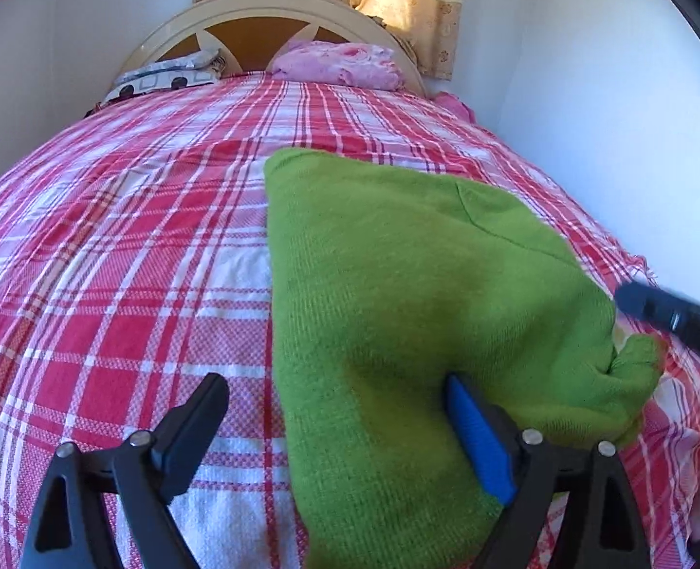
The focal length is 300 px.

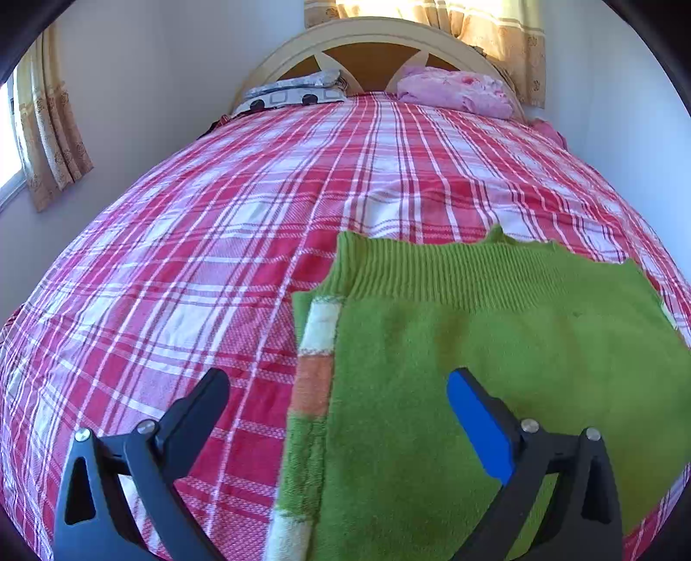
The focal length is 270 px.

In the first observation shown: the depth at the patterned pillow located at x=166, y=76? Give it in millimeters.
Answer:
About 920 mm
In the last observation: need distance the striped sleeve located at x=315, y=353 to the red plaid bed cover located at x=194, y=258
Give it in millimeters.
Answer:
About 194 mm
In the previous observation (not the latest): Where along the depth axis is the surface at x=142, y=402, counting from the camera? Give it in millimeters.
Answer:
About 104 mm
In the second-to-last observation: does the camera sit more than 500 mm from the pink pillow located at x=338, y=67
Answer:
Yes
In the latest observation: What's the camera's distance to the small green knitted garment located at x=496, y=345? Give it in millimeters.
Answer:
About 140 mm
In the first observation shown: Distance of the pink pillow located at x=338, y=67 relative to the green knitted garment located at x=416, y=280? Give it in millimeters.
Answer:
About 1250 mm
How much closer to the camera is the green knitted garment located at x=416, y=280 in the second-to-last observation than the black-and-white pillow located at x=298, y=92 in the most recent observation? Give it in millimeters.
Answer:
908 mm
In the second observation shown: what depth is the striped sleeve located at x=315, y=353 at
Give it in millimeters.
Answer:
About 147 mm
